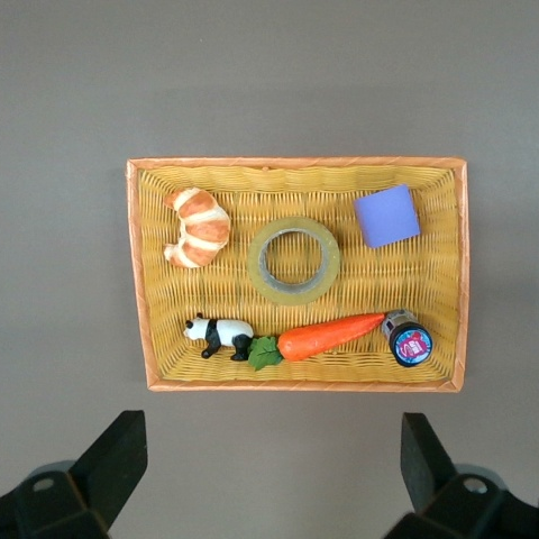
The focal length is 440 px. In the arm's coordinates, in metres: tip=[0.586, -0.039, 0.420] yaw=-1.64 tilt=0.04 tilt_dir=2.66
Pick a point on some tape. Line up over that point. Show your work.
Tape: pixel (281, 292)
Where the gripper would land: (297, 286)
Gap right in the image ≈ -0.020 m
Gap up in the image ≈ -0.005 m
Image right, in the arm's axes = (cos(yaw), sin(yaw)) = (cos(-1.64), sin(-1.64)) = (-0.069, -0.998)
Image up, in the arm's axes = (-sin(yaw), cos(yaw)) = (0.998, -0.069)
Move = gap right * image right + gap up * image up = -0.020 * (-0.069, -0.998) + (-0.005) * (0.998, -0.069) = (-0.004, 0.020) m
Target = tip + move = (0.586, -0.039) + (-0.004, 0.020) = (0.582, -0.019) m
Length of the move = sqrt((-0.004)^2 + 0.020^2) = 0.02040 m
Already lined up (within 0.02 m)? 0.02040 >= 0.02, so no
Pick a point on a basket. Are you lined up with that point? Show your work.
Basket: pixel (418, 274)
Where the gripper would land: (297, 286)
Gap right in the image ≈ 0.159 m
Gap up in the image ≈ 0.009 m
Image right, in the arm's axes = (cos(yaw), sin(yaw)) = (cos(-1.64), sin(-1.64)) = (-0.069, -0.998)
Image up, in the arm's axes = (-sin(yaw), cos(yaw)) = (0.998, -0.069)
Move = gap right * image right + gap up * image up = 0.159 * (-0.069, -0.998) + 0.009 * (0.998, -0.069) = (-0.002, -0.159) m
Target = tip + move = (0.586, -0.039) + (-0.002, -0.159) = (0.584, -0.198) m
Length of the move = sqrt((-0.002)^2 + (-0.159)^2) = 0.159 m
Lined up (within 0.02 m)? 0.159 >= 0.02, so no
